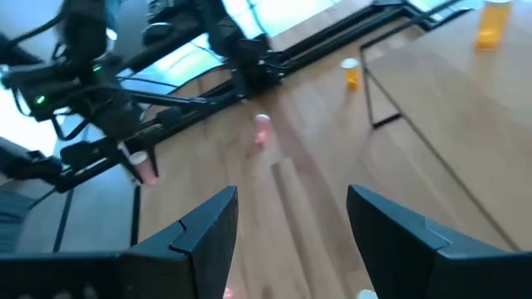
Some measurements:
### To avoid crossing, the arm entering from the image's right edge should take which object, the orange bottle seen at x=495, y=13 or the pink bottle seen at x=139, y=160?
the orange bottle

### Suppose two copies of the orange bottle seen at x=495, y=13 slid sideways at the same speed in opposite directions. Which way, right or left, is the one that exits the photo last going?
left

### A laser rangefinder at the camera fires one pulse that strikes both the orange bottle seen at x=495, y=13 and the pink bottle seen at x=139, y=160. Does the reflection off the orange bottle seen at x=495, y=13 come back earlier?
yes

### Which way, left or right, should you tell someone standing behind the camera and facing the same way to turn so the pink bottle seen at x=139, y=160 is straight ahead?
left

